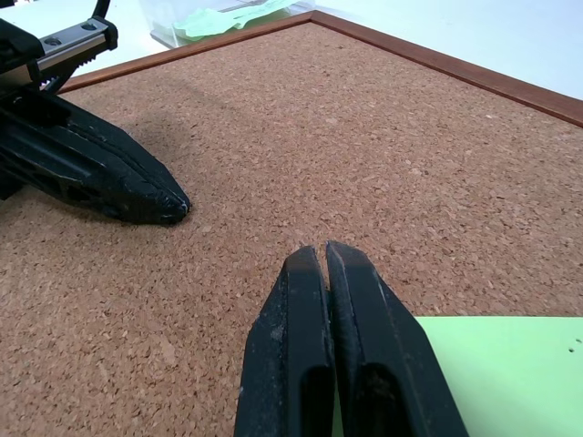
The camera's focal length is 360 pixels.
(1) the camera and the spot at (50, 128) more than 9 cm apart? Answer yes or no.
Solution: yes
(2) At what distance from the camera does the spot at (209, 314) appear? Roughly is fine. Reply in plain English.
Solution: Roughly 10 cm from the viewpoint.
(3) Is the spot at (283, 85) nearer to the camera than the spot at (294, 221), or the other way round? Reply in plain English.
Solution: The spot at (294, 221) is in front.
